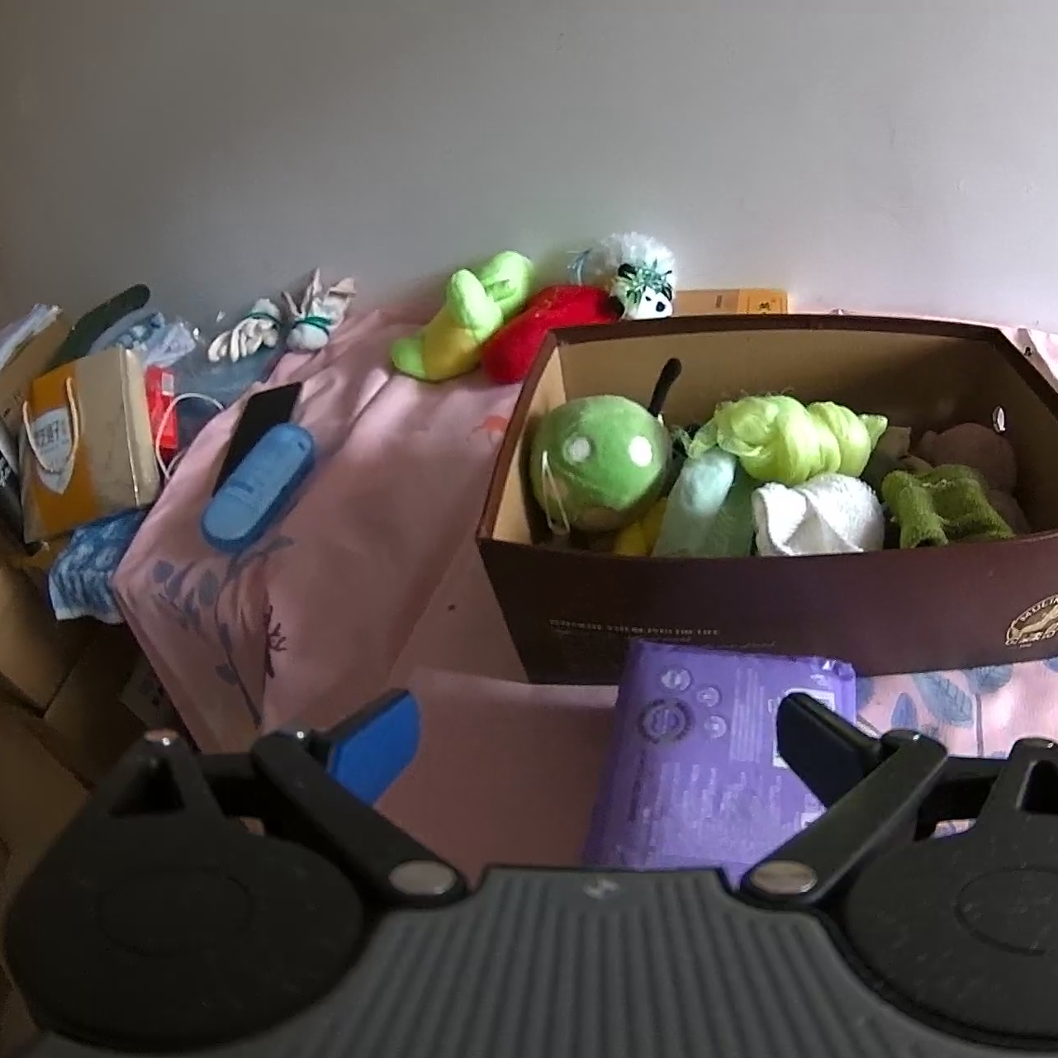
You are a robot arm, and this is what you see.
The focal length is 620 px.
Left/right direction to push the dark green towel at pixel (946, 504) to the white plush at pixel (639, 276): left.
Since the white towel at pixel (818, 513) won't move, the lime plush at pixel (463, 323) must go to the right in the image to meet it.
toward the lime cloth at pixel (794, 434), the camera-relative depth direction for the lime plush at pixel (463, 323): closer
